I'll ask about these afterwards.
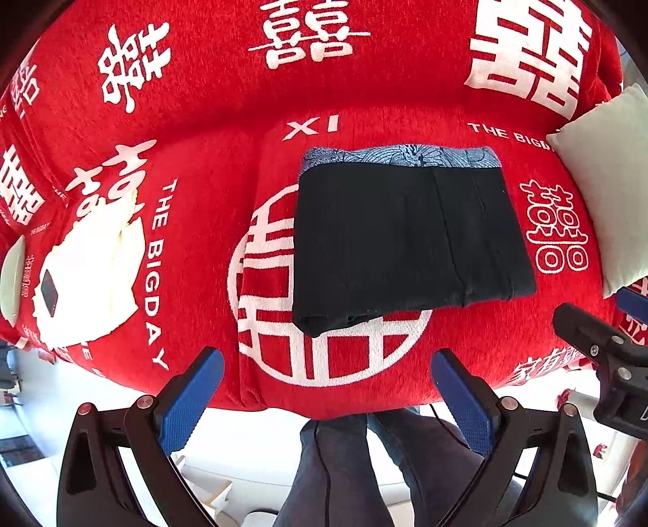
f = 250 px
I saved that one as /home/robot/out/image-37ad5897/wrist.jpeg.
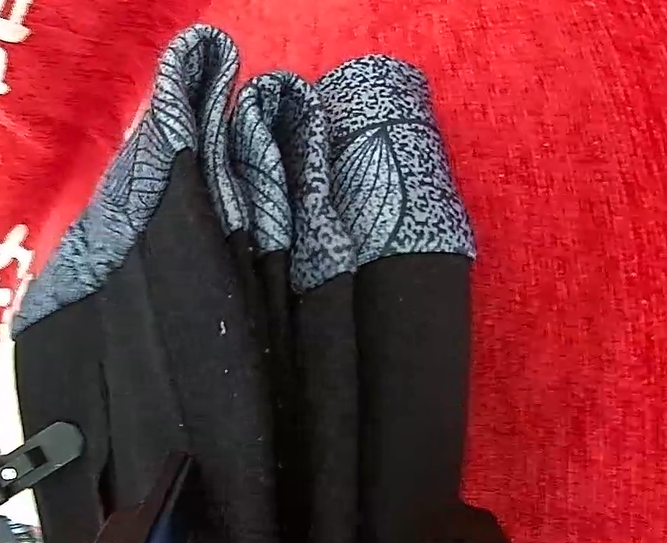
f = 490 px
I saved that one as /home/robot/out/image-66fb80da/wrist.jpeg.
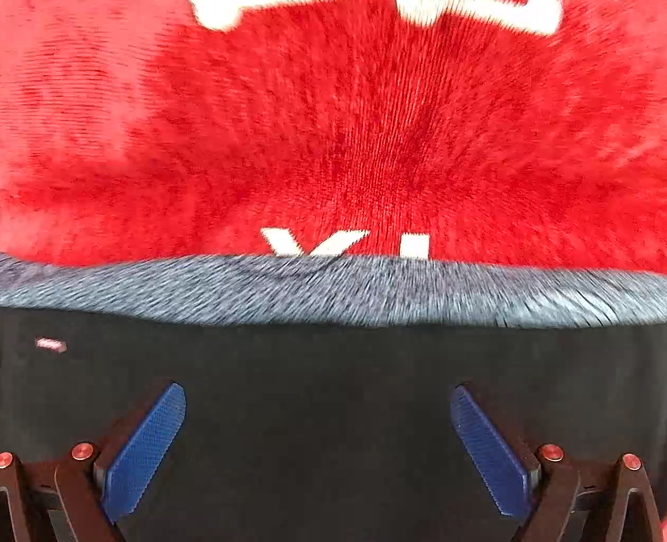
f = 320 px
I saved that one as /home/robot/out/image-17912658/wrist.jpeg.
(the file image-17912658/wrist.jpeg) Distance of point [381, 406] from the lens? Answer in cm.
12.9 centimeters

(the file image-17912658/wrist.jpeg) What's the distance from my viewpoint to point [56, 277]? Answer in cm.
14.5 centimeters

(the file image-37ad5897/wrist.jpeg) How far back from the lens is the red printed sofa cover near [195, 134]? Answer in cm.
44.6 centimeters

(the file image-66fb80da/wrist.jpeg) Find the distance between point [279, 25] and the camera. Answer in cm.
21.8 centimeters

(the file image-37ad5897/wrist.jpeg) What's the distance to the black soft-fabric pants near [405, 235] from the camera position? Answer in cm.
25.7 centimeters

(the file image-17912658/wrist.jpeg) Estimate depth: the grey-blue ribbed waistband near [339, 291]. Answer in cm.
15.4 centimeters

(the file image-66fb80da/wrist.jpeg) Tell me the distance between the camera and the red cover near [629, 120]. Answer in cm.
10.8 centimeters

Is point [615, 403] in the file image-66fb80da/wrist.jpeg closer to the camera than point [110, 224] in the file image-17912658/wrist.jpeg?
Yes

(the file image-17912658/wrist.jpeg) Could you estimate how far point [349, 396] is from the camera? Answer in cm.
13.2 centimeters

